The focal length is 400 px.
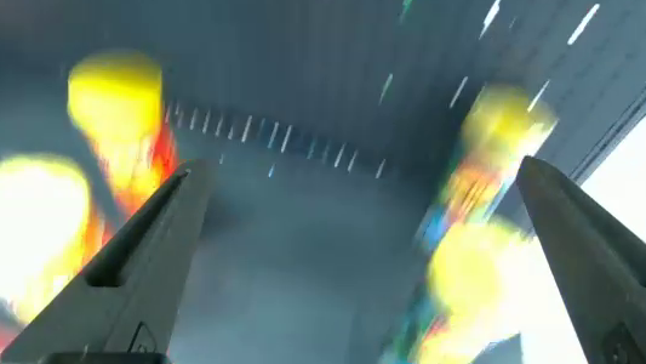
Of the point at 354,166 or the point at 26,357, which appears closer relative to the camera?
the point at 26,357

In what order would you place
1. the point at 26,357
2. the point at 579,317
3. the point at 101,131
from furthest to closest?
the point at 101,131, the point at 579,317, the point at 26,357

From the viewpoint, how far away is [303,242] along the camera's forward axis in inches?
20.28

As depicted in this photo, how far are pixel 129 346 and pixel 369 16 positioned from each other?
44.7cm

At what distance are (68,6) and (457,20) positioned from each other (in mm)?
486

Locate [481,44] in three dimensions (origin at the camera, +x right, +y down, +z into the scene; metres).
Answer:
(0.182, -0.157, 0.448)

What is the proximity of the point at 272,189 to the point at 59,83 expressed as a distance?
1.178 ft

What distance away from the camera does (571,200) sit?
0.095 m

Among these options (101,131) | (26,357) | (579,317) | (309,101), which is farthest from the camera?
(309,101)

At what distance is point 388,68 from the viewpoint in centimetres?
49.0

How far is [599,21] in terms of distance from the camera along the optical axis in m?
0.405

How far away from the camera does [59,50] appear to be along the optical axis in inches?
22.07

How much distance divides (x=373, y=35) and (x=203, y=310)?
0.377 meters

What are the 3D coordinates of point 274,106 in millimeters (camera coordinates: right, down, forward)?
(-67, -105, 557)

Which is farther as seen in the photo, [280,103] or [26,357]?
[280,103]

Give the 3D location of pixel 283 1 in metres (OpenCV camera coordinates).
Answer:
(-0.046, -0.209, 0.461)

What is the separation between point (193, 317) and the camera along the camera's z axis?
0.455 metres

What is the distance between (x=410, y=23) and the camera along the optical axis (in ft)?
1.469

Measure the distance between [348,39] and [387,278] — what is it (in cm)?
29.2

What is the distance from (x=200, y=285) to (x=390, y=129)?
31.6cm

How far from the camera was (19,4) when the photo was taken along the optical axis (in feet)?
1.728

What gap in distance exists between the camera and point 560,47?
1.423 ft

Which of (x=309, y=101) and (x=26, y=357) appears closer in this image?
(x=26, y=357)
